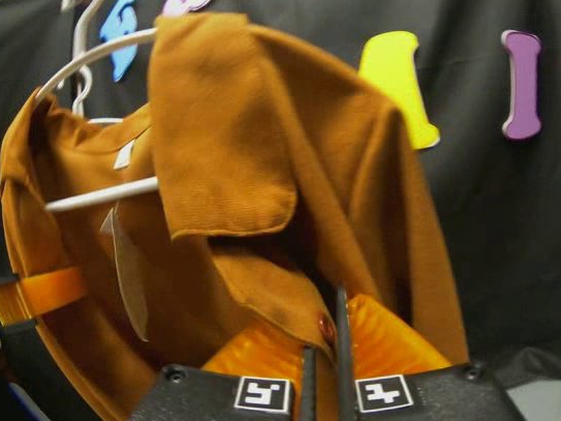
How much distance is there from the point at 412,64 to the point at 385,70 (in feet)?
0.187

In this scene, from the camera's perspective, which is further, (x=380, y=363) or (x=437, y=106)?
(x=437, y=106)

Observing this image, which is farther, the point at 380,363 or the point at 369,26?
the point at 369,26

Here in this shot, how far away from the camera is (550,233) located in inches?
22.22

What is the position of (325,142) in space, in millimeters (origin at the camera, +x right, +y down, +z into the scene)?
(22, -37, 147)

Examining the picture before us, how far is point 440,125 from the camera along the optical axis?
1.760ft

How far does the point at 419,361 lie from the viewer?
83 millimetres

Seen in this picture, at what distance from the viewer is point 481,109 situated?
0.493 meters

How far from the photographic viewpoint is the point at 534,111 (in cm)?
45.9

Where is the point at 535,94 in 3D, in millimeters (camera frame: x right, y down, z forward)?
(532, -264, 441)

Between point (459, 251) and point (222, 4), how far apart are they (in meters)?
0.888

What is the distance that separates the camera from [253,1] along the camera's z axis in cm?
54.8

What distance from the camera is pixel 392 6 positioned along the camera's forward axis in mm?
464

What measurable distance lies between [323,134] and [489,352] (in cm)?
111.0

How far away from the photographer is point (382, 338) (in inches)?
3.93

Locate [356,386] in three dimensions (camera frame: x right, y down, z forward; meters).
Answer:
(0.019, 0.057, 0.072)

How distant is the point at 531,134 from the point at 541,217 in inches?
9.61

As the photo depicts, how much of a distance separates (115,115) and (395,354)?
33.05 inches

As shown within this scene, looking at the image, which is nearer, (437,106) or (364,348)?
(364,348)

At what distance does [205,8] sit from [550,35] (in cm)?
82.8

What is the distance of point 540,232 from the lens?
0.573 metres
